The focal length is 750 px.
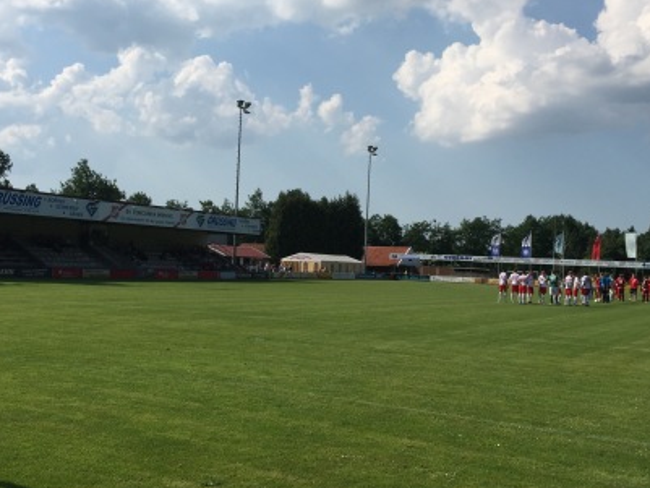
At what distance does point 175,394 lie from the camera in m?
9.50

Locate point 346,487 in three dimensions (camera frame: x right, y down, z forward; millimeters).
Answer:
(170, 1963, 6033)

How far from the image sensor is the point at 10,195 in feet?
176

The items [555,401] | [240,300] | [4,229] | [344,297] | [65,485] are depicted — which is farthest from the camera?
[4,229]

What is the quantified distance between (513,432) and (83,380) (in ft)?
18.8

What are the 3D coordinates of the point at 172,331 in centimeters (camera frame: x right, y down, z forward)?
(-351, 202, 1724)

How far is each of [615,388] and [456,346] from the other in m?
5.15

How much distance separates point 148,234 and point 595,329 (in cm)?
5576

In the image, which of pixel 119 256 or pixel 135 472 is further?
pixel 119 256

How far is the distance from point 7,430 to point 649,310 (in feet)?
113

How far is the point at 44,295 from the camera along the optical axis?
96.2ft

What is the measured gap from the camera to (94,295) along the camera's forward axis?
100ft

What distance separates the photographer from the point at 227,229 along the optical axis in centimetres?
7181

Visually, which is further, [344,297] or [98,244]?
[98,244]

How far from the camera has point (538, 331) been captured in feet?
70.2

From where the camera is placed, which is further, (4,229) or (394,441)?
(4,229)

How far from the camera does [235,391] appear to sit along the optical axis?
9.91 metres

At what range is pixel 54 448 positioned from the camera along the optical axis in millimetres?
6720

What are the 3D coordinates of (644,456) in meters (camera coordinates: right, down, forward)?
(3.22, 2.14, 7.57)

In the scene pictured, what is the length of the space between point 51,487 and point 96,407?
2899mm

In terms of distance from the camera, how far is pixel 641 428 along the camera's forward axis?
29.1 ft

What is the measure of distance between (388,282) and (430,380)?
65.2m

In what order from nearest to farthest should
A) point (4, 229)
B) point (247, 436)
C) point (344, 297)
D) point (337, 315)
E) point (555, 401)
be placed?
point (247, 436) < point (555, 401) < point (337, 315) < point (344, 297) < point (4, 229)
